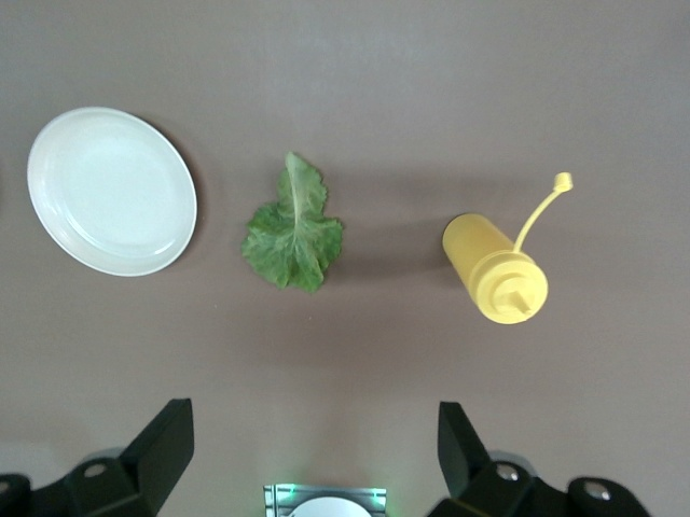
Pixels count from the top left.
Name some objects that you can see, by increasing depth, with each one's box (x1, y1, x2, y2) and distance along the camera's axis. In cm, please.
1. yellow squeeze bottle: [442, 172, 572, 324]; 28.4 cm
2. white plate: [28, 108, 197, 276]; 50.5 cm
3. green lettuce leaf: [242, 152, 343, 293]; 50.9 cm

